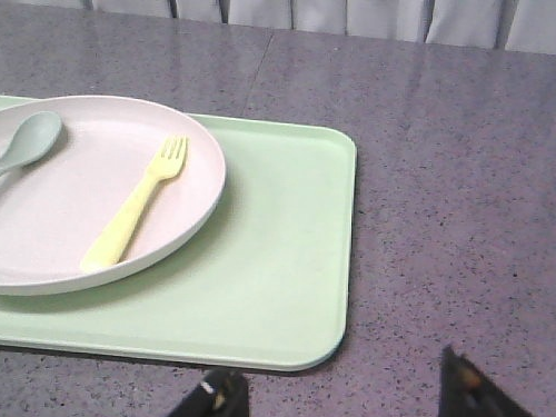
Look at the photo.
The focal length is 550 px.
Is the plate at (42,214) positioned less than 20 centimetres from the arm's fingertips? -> no
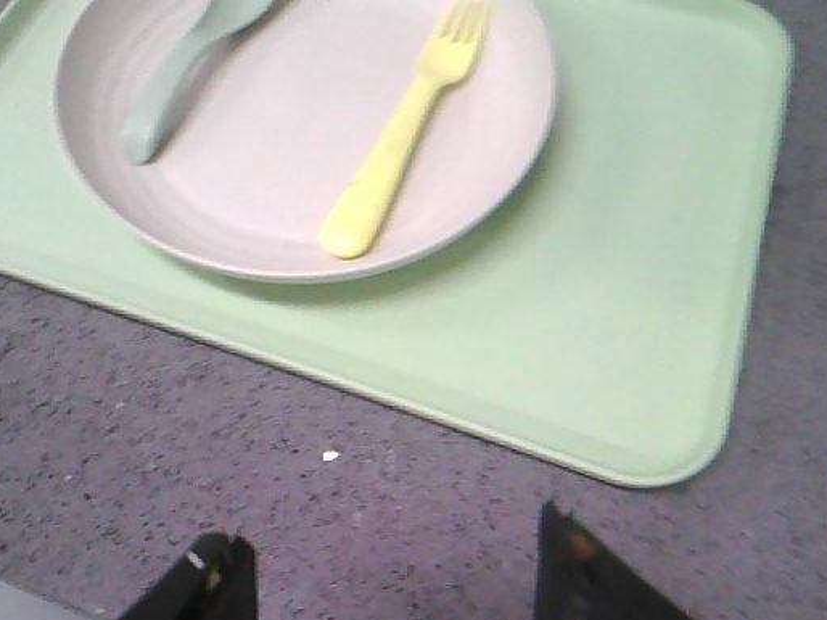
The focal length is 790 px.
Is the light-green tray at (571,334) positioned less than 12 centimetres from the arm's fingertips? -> no
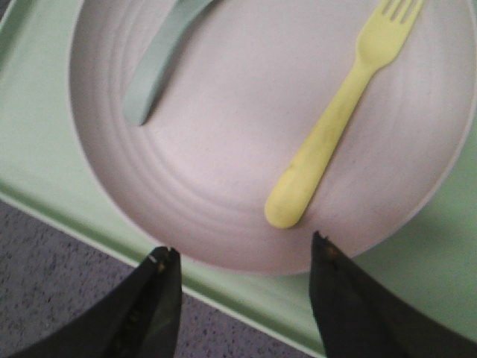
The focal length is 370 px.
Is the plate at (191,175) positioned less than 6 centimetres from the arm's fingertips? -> no
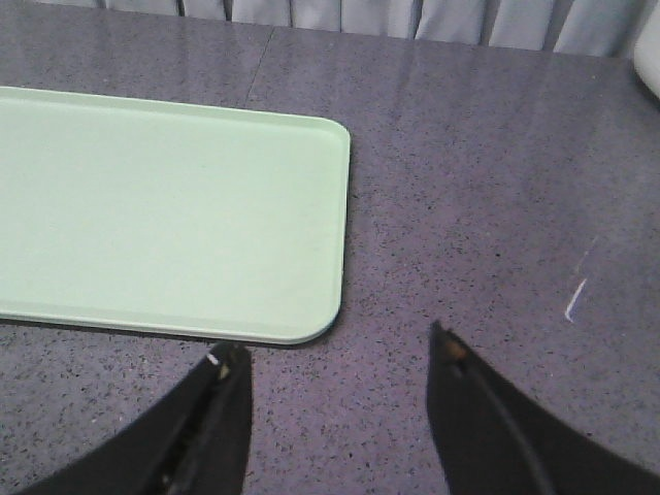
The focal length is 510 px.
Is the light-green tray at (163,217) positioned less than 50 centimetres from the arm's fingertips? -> yes
